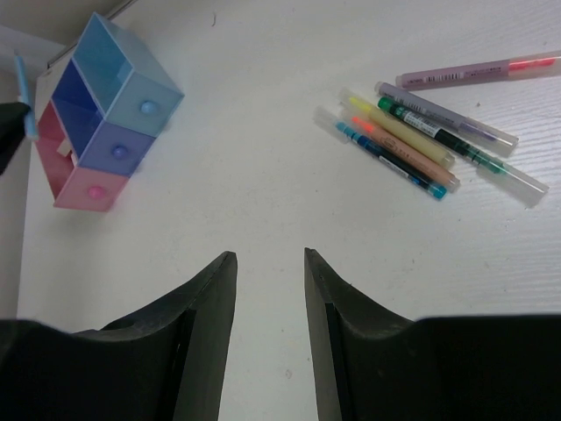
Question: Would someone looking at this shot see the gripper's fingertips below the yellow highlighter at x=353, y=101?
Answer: yep

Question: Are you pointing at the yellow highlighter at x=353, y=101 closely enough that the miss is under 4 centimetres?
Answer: nope

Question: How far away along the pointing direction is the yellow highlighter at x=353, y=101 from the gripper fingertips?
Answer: approx. 196 millimetres

